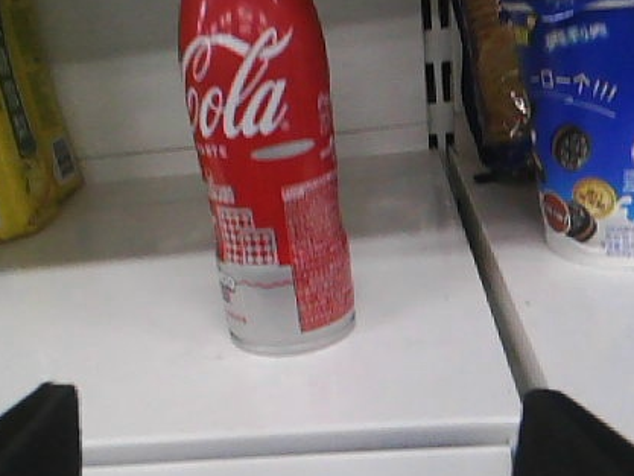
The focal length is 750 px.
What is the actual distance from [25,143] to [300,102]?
0.894 ft

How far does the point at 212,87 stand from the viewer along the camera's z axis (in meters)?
0.252

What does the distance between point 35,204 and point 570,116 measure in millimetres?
322

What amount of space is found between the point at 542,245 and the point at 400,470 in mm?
161

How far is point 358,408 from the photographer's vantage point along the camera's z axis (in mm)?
244

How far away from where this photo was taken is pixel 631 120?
0.947 feet

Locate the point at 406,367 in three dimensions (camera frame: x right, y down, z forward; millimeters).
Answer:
(32, 46, 265)

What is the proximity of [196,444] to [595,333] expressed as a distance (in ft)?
0.473

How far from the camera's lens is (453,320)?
0.965 ft

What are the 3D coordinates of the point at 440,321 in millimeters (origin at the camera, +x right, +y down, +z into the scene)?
(48, 33, 294)

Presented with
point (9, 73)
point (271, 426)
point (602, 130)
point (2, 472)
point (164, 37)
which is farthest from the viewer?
point (164, 37)

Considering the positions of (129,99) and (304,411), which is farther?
(129,99)

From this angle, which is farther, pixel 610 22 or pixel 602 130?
pixel 602 130

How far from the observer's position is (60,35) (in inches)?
21.04

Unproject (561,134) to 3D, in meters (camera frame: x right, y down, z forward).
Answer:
(0.099, -0.042, 0.308)

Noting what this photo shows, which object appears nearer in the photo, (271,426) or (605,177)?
(271,426)

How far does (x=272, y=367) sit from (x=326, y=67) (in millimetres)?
111

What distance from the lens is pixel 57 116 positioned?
53.8 cm

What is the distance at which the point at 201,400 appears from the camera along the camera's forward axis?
0.260 m

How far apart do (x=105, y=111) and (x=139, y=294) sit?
24.1cm

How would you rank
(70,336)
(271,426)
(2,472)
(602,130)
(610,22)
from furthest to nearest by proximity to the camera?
(70,336), (602,130), (610,22), (271,426), (2,472)

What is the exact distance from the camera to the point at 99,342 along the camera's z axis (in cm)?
31.4

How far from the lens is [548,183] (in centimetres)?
32.8
